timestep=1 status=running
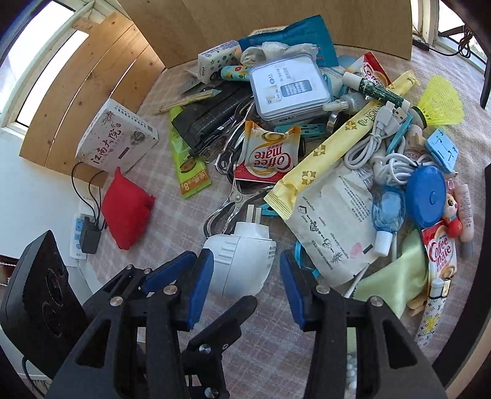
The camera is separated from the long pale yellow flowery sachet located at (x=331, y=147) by 132 mm.
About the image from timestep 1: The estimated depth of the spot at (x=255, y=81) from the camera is 158 mm.
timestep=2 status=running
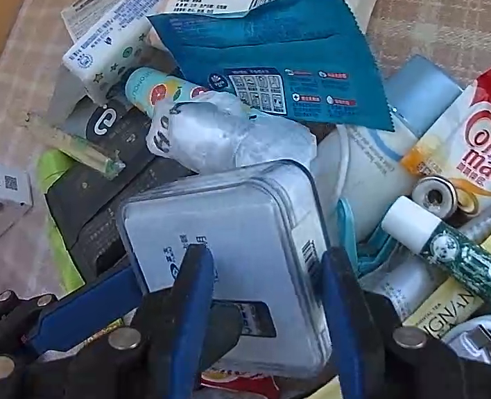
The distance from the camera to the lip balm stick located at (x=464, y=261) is 133 mm.
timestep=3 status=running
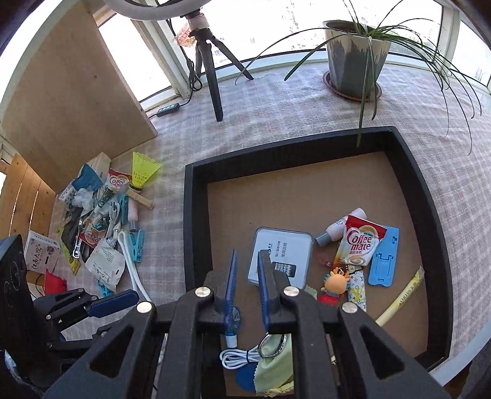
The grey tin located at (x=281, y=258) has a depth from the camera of 202 mm.
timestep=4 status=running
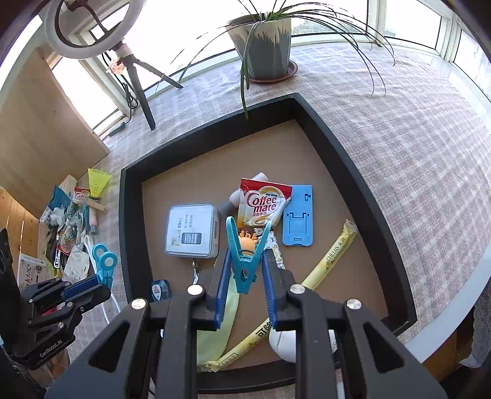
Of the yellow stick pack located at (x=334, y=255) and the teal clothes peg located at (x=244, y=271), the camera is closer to the teal clothes peg.
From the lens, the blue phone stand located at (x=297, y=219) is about 221 mm away.
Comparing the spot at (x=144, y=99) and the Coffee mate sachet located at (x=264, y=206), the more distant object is the spot at (x=144, y=99).
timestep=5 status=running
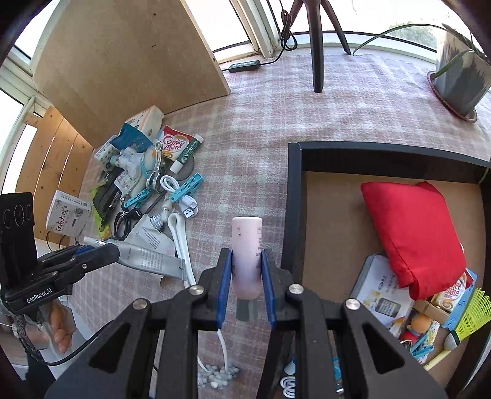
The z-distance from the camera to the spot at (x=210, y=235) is 234 mm.
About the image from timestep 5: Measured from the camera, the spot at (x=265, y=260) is 109 mm away.
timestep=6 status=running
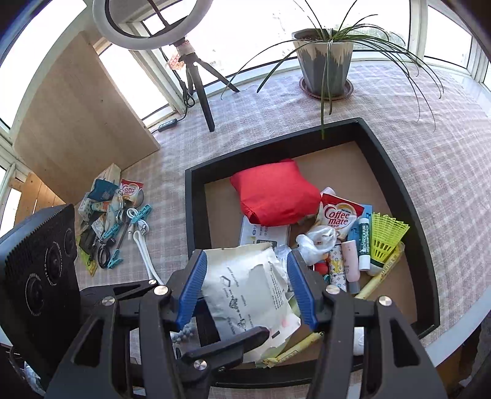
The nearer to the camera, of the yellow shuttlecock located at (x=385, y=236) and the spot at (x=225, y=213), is the yellow shuttlecock located at (x=385, y=236).
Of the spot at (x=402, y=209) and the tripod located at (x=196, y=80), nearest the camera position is the spot at (x=402, y=209).
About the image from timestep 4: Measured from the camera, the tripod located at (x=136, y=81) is 288 mm away.
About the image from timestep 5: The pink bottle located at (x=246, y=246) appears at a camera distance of 115 mm.
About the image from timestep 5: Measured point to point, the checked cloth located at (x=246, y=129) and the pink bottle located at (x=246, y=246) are 198 mm apart.
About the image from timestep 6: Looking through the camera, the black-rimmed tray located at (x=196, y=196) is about 306 mm away.
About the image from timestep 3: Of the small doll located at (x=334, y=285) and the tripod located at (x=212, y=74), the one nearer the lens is the small doll.
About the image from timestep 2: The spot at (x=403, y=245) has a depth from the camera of 154 mm.
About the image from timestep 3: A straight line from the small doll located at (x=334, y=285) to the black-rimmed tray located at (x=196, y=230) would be 176 mm long.
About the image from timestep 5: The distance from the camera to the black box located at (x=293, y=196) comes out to 162 mm.
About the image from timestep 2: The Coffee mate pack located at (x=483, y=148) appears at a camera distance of 155 mm.
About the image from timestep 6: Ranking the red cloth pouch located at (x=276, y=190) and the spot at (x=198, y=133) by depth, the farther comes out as the spot at (x=198, y=133).
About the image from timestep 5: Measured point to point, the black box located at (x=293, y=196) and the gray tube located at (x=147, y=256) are 157 mm apart.
